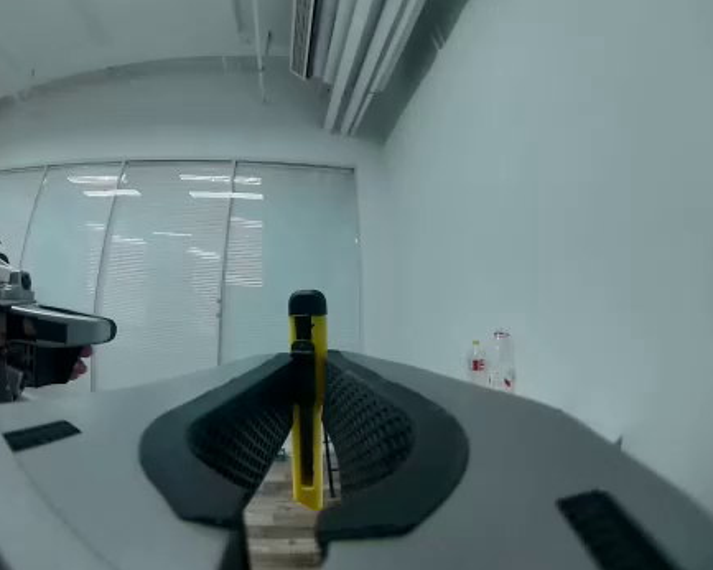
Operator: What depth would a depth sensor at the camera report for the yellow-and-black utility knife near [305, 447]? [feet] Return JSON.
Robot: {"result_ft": 0.4}
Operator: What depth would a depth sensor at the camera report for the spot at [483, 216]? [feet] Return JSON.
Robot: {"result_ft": 3.7}
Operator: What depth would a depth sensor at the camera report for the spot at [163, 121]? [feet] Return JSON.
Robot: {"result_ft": 5.3}
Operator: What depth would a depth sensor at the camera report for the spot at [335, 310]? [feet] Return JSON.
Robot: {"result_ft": 6.6}
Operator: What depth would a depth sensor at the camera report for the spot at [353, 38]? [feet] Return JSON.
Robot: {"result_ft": 3.7}
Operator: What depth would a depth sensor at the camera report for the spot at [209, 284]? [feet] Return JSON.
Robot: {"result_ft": 5.8}
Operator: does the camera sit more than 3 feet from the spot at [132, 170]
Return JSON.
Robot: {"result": true}
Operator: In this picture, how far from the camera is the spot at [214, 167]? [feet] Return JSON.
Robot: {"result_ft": 5.9}
